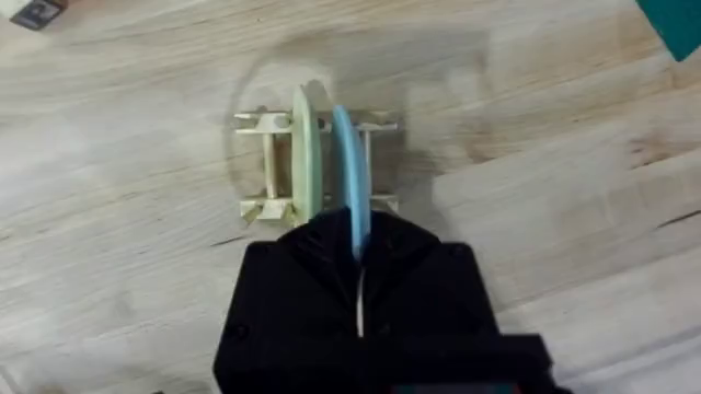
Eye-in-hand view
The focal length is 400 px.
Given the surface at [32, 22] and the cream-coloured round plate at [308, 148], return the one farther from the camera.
the surface at [32, 22]
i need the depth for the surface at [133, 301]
~0.336m
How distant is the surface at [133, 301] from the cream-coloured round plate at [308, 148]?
~0.230m
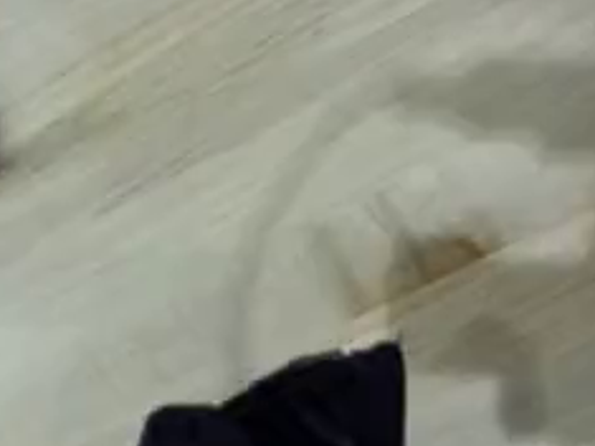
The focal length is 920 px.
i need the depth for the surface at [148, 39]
~0.423m
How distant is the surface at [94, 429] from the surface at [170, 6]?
~0.194m
